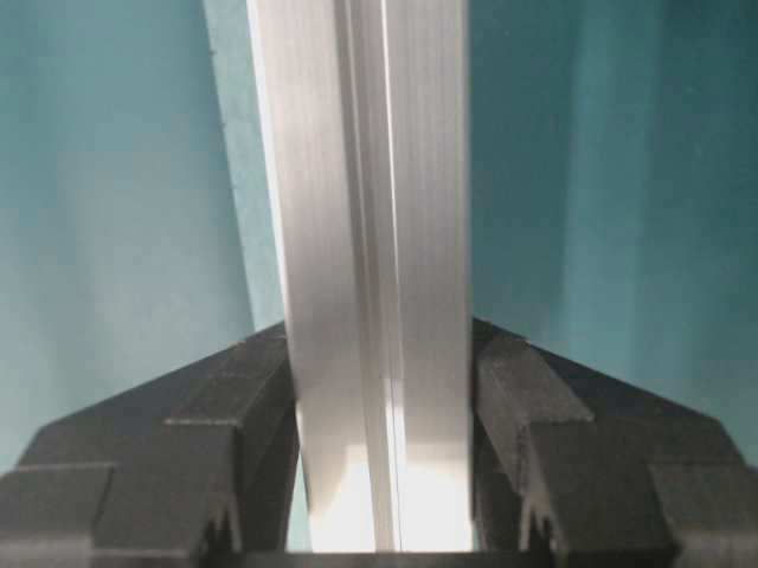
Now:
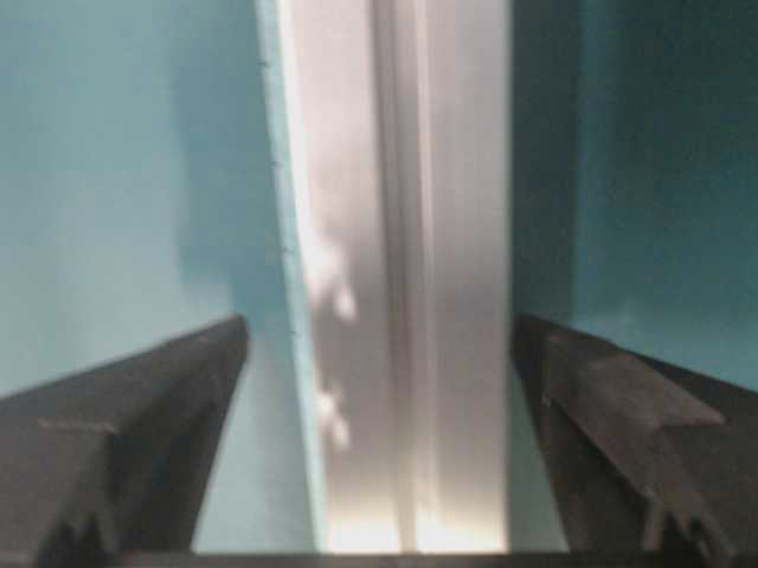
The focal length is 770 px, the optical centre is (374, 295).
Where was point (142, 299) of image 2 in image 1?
[130, 225]
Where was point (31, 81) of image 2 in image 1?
[43, 67]
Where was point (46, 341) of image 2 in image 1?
[59, 257]
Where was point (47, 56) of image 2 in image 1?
[55, 49]
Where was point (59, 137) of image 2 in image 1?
[65, 108]
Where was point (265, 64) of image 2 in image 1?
[213, 54]
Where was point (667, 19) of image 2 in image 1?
[492, 22]
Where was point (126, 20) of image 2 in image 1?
[111, 24]
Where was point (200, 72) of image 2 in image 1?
[166, 61]
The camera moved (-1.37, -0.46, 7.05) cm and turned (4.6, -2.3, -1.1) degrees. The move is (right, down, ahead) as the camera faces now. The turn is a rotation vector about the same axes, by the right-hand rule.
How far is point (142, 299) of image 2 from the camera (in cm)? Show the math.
In image 1: (130, 225)
Lens distortion: small
Corrected for the turn = (130, 225) rotated by (-4.6, 2.3, 1.1) degrees = (165, 283)
Disparity in x = 165 − 142 = 23 px
Pixels from centre = 165 − 374 = -209 px
Depth = (focal length × move right − pixels from centre × move ahead) ÷ disparity = (770 × (-1.37) − (-209) × 7.05) ÷ 23 = (-1054.9 − (-1473.45)) ÷ 23 = 418.55 ÷ 23 = 18.2 cm
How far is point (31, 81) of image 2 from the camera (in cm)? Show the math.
In image 1: (43, 67)
Lens distortion: small
Corrected for the turn = (43, 67) rotated by (-4.6, 2.3, 1.1) degrees = (89, 130)
Disparity in x = 89 − 31 = 58 px
Pixels from centre = 89 − 374 = -285 px
Depth = (focal length × move right − pixels from centre × move ahead) ÷ disparity = (770 × (-1.37) − (-285) × 7.05) ÷ 58 = (-1054.9 − (-2009.25)) ÷ 58 = 954.35 ÷ 58 = 16.5 cm
